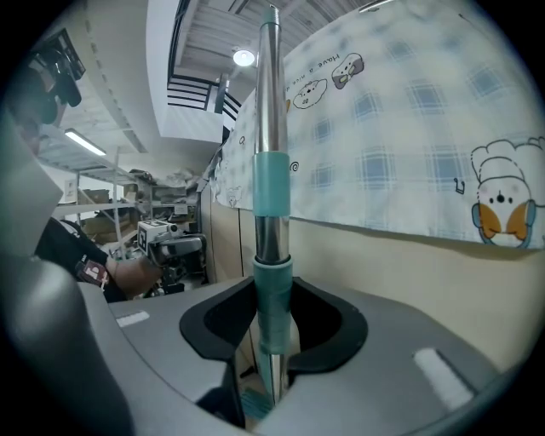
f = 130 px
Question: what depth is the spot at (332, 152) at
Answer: Around 15.4 centimeters.

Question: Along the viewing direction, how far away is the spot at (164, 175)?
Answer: Around 228.9 centimeters.

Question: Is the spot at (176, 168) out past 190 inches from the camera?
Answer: No.

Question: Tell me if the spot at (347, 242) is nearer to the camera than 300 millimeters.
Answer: Yes.

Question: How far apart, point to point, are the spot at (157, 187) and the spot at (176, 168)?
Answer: Around 62.3 centimeters.

